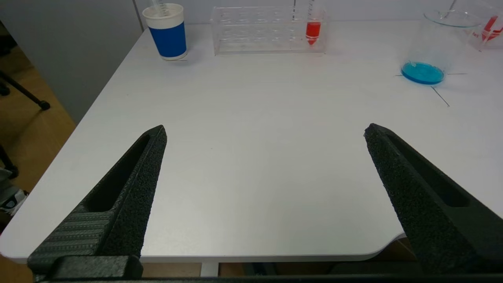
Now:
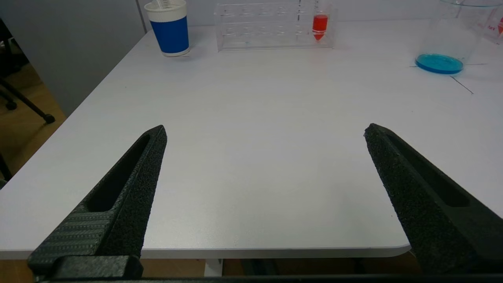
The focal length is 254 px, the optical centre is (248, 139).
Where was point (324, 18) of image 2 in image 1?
[317, 25]
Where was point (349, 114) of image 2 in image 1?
[335, 126]
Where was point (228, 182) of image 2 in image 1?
[225, 192]
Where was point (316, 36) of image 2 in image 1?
[310, 41]
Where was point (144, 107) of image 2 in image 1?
[146, 116]
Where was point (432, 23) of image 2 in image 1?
[417, 36]
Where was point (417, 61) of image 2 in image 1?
[402, 70]
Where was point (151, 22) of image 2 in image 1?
[150, 28]
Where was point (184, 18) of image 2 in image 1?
[182, 23]
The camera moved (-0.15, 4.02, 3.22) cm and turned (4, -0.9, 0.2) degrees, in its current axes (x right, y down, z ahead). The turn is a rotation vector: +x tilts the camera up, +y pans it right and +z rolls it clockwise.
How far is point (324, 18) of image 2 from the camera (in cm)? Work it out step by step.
Match in image 1: (317, 25)
Lens distortion: small
Without the rotation = (317, 25) rotated by (-4, 0.9, -0.2) degrees = (319, 45)
Parallax in y = 45 - 18 = 27 px
Pixels from centre = 45 - 139 = -94 px
Depth = (focal length · move down - pixels from centre · move ahead) / parallax = (254 · 4.02 - (-94) · 3.22) / 27 = (1021.08 - (-302.68)) / 27 = 1323.76 / 27 = 49.0 cm
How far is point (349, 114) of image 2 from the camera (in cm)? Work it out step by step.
Match in image 1: (335, 126)
Lens distortion: small
Without the rotation = (335, 126) rotated by (-4, 0.9, -0.2) degrees = (339, 143)
Parallax in y = 143 - 114 = 29 px
Pixels from centre = 143 - 139 = 4 px
Depth = (focal length · move down - pixels from centre · move ahead) / parallax = (254 · 4.02 - 4 · 3.22) / 29 = (1021.08 - 12.88) / 29 = 1008.2 / 29 = 34.8 cm
